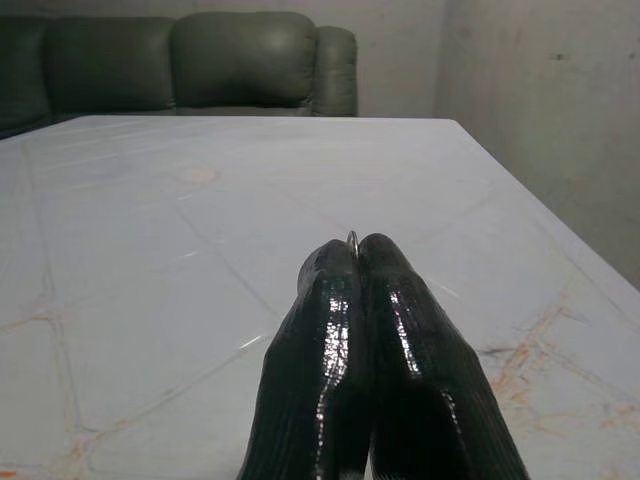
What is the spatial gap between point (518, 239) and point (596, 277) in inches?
2.49

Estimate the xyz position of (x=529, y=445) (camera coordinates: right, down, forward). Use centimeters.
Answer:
(8.5, 8.6, 16.3)

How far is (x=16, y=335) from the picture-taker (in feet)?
0.736

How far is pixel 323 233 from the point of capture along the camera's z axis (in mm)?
336

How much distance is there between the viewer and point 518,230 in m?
0.340

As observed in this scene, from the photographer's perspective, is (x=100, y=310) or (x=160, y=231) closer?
(x=100, y=310)

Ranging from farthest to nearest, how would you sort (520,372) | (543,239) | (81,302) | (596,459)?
(543,239) > (81,302) > (520,372) > (596,459)

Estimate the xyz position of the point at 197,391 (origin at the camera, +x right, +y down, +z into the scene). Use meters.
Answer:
(-0.058, 0.074, 0.188)

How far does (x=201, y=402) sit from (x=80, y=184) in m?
0.371

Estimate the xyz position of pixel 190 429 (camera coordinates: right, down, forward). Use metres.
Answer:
(-0.055, 0.083, 0.170)

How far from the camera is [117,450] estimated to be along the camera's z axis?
160 millimetres

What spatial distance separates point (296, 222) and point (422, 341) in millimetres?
295

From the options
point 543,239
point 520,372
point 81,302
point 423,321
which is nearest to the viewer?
point 423,321

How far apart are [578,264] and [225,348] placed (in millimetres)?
252

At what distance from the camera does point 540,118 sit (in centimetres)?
87.6

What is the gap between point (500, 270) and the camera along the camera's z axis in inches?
11.17

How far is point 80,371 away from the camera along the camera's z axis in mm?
199

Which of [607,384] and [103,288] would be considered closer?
[607,384]

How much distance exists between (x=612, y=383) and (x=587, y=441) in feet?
0.140

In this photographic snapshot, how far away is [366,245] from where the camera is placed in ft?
0.308

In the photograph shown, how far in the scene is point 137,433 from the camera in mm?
168

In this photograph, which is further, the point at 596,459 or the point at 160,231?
the point at 160,231

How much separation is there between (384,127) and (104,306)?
2.035 ft
